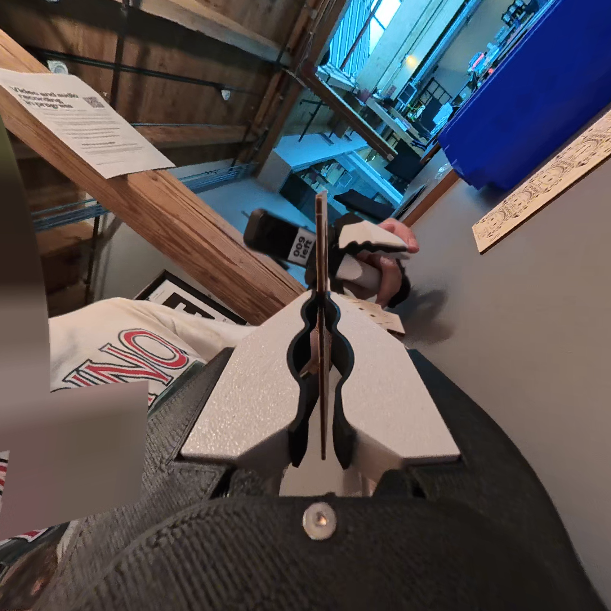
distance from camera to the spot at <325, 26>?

The camera is 434.6 centimetres from the spot at <325, 26>.

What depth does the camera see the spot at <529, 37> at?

About 27.3 centimetres.

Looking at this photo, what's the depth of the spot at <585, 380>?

Around 11.4 centimetres.

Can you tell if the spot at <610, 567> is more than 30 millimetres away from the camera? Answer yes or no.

yes

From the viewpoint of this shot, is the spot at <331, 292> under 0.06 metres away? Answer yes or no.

no

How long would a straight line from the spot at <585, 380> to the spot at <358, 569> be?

About 13.1 centimetres.

